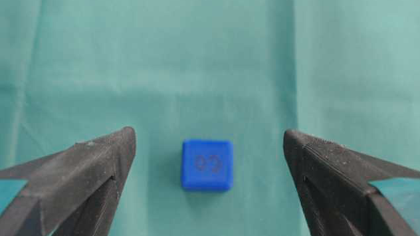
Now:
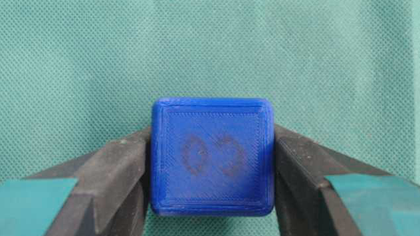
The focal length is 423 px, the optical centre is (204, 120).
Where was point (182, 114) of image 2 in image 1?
[191, 147]
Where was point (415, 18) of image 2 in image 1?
[299, 103]
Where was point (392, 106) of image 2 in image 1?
hidden
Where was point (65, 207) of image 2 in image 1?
on the gripper
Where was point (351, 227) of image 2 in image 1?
on the gripper
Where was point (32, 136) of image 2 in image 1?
hidden
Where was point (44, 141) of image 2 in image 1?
hidden
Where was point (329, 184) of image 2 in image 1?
on the gripper
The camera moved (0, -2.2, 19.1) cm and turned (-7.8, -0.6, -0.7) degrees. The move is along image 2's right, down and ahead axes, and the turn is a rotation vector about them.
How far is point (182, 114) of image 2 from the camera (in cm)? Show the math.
Match in image 1: (191, 147)
Lens distortion: small
Corrected for the turn = (191, 147) rotated by (7.8, 0.6, 0.7) degrees = (195, 89)
Shift in y = 89 - 114 = -25 px
Pixels from centre = 89 - 120 = -31 px
Depth = (focal length × move down - pixels from centre × move ahead) / shift = (423 × (-2.2) - (-31) × 19.1) / (-25) = (-930.6 - (-592.1)) / (-25) = -338.5 / (-25) = 13.5 cm
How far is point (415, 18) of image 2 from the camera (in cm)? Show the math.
Match in image 1: (299, 103)
Lens distortion: small
Corrected for the turn = (299, 103) rotated by (7.8, 0.6, 0.7) degrees = (306, 46)
Shift in x = 306 - 415 = -109 px
Pixels from centre = 306 - 204 = 102 px
Depth = (focal length × move right - pixels from centre × move ahead) / shift = (423 × 0 - 102 × 19.1) / (-109) = (0 - 1948.2) / (-109) = -1948.2 / (-109) = 17.9 cm
